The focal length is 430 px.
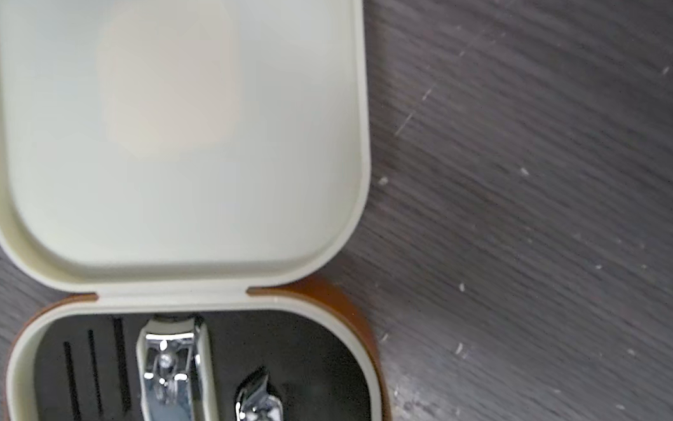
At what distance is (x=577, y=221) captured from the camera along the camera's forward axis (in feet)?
0.390

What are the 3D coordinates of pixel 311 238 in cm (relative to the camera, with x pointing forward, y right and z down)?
(12.2, -0.8, 0.7)

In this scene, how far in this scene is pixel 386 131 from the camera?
0.117 meters

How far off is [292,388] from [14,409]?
88 mm

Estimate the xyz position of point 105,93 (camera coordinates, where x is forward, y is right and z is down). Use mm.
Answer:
(116, -66, -31)

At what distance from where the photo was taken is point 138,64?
114 millimetres

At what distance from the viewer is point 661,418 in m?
0.127

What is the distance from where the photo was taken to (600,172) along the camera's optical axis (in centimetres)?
11.7

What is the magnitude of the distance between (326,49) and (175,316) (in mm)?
81

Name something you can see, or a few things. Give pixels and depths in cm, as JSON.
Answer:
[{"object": "open cream case", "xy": [279, 14], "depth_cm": 11.1}, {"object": "smaller clipper", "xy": [257, 411], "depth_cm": 12.4}]

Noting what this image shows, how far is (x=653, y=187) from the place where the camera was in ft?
0.382

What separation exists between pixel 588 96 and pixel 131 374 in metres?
0.146

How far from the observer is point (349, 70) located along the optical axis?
114 mm

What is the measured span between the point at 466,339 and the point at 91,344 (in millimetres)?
110

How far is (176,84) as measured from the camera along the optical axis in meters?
0.115
